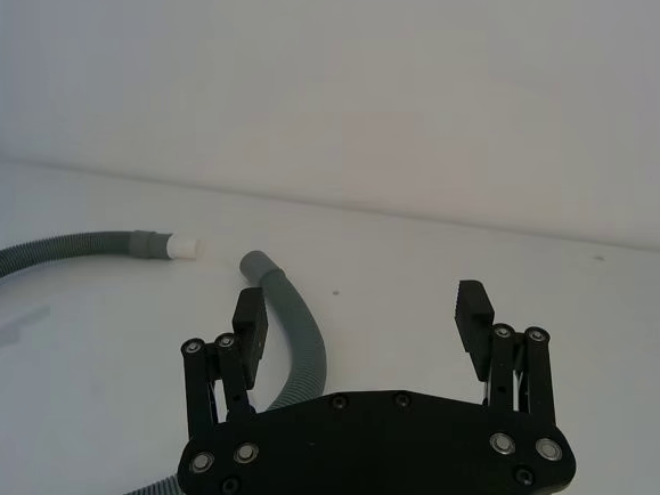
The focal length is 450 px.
the surface at column 263, row 112/the plain hollow cuff located at column 255, row 264 closer to camera: the plain hollow cuff located at column 255, row 264
the surface at column 553, row 461 camera distance: 100 mm
the surface at column 0, row 463 distance from lens: 268 mm
line length the surface at column 114, row 15 to the plain hollow cuff located at column 255, row 264: 337 mm
the surface at column 543, row 92 z-depth: 380 mm
